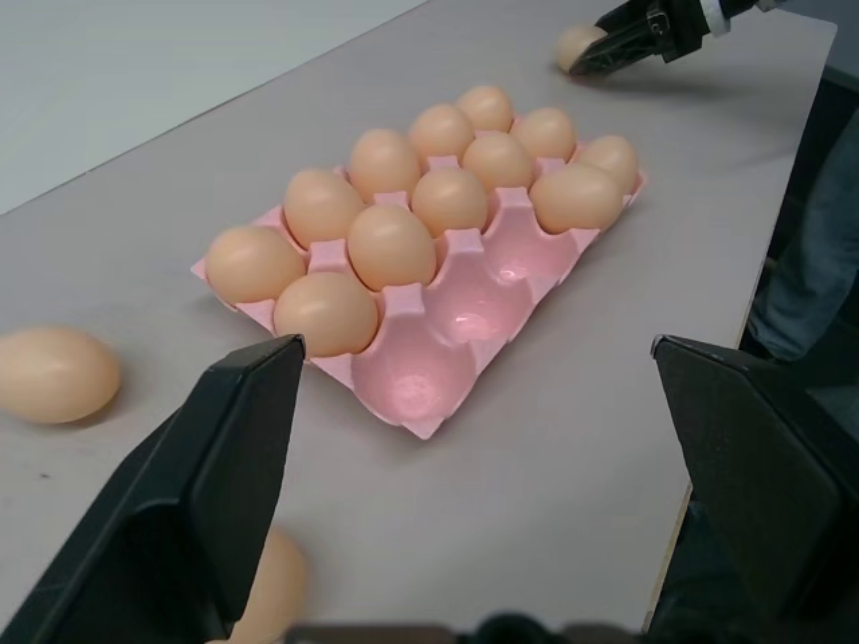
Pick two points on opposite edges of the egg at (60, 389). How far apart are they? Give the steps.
Actual size ≈ 3.7 cm
Endpoints: (60, 328), (60, 423)
Apparent size = 423 - 328 = 95 px
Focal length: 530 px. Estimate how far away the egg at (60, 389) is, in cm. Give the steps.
Depth = focal length * actual size / apparent size = 530 * 3.7 / 95 = 20.6 cm
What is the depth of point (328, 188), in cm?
25.2
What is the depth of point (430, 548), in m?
0.187
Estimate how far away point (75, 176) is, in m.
0.311
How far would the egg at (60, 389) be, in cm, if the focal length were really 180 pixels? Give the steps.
Depth = focal length * actual size / apparent size = 180 * 3.7 / 95 = 7.0 cm
